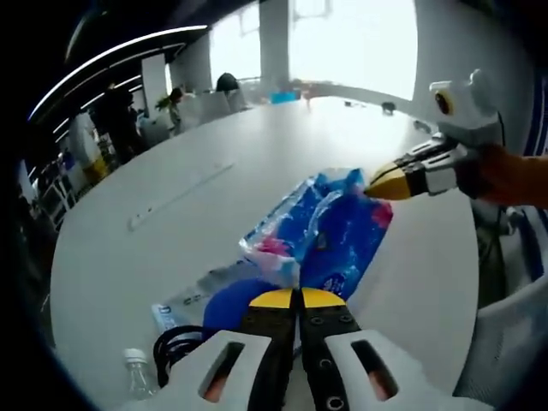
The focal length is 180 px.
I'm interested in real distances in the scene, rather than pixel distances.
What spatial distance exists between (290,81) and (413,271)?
9.288 feet

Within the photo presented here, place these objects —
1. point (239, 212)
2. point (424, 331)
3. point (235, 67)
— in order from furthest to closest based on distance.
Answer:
point (235, 67) > point (239, 212) > point (424, 331)

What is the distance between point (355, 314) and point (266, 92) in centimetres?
193.0

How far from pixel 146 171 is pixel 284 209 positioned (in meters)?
0.570

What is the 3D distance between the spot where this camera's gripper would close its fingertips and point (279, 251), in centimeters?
2.3

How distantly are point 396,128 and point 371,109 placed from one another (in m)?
0.515

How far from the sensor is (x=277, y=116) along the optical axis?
809 mm

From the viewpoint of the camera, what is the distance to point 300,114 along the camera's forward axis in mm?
832

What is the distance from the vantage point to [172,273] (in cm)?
20.7

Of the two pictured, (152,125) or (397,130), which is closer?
(397,130)

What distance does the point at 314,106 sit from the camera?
1.022 meters

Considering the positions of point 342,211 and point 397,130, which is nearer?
point 342,211

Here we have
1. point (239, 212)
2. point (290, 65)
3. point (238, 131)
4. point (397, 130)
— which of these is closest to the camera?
point (239, 212)

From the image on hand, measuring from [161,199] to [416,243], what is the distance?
50.8 centimetres

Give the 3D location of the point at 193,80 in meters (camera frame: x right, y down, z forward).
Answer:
(-2.642, -3.483, 3.394)

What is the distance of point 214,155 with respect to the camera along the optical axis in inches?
19.00

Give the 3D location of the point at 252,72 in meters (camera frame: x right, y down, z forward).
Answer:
(-0.699, -2.450, 2.472)

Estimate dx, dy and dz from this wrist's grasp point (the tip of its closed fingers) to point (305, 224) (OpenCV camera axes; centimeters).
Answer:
(1.5, -3.8, 3.6)

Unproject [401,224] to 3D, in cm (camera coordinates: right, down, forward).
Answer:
(18.6, 2.3, 26.8)

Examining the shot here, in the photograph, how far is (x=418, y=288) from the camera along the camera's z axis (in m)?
0.182

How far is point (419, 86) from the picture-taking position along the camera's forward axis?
1.273 metres

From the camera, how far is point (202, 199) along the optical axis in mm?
329

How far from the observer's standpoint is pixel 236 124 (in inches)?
28.75

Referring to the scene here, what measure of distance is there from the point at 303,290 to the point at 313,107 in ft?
3.710

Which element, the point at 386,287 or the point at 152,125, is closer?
the point at 386,287

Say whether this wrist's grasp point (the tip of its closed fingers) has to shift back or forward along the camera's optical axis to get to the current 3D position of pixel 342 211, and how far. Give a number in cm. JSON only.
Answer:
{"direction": "forward", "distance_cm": 4.0}

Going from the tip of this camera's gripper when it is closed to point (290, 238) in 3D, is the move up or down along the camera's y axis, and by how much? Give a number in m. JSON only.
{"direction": "up", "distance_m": 0.029}
